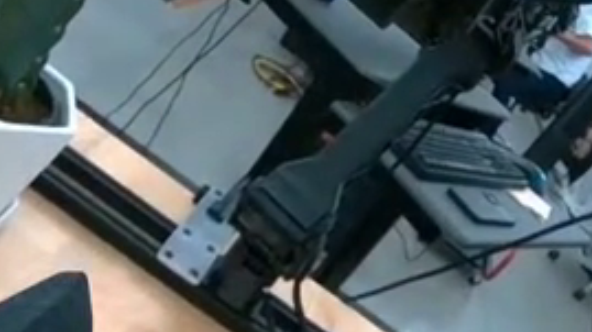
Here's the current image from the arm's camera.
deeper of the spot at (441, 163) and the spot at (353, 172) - the spot at (441, 163)
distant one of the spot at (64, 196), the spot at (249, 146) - the spot at (249, 146)
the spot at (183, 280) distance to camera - 68.7 cm
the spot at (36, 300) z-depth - 9.4 cm
